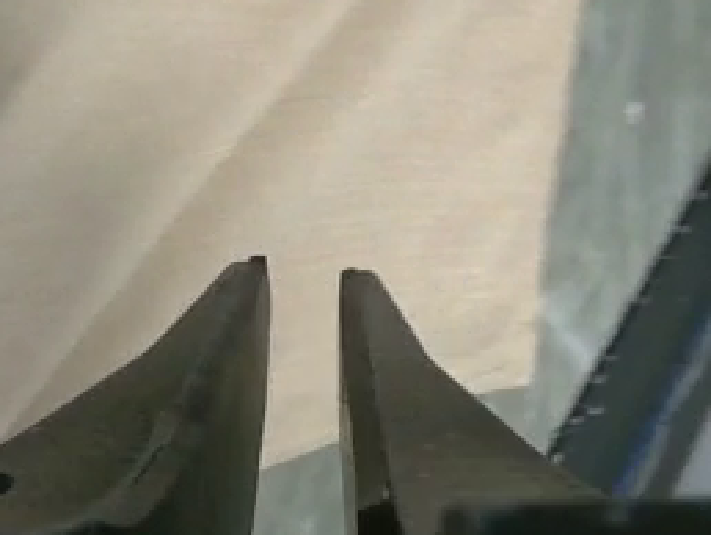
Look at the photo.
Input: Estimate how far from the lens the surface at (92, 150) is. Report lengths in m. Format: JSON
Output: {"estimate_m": 0.217}
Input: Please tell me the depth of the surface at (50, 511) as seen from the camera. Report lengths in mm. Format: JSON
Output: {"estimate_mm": 70}
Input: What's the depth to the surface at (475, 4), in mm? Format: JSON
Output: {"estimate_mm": 310}
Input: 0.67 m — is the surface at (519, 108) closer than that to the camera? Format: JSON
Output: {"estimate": true}
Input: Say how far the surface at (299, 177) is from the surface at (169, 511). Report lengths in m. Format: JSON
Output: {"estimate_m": 0.189}
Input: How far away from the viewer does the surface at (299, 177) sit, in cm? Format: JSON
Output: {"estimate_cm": 26.8}
